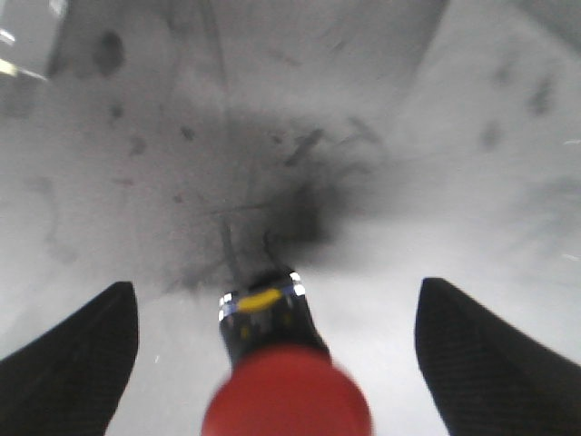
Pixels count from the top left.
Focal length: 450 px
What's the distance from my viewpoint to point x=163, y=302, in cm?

17.4 centimeters

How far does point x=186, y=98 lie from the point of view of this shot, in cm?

17.0 centimeters

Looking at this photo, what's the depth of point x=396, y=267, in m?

0.180 meters

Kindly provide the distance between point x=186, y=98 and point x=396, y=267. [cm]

10.5 centimeters

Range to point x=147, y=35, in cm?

16.8 centimeters

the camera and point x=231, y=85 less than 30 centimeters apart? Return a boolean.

true

